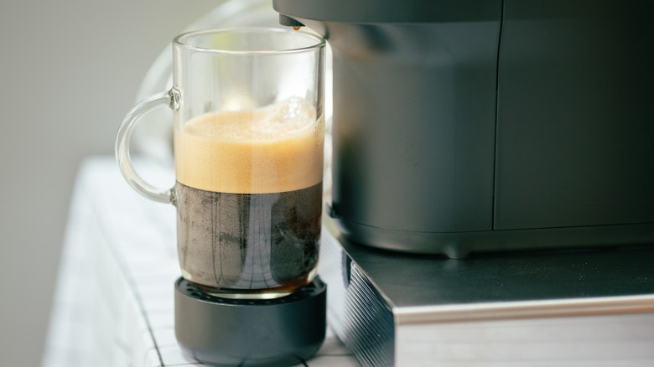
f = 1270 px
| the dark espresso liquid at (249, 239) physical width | 7.2 cm |
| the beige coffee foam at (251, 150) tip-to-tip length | 7.5 cm |
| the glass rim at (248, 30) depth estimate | 71.2 cm |
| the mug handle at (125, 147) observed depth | 68.2 cm |
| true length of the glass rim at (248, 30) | 8.1 cm |
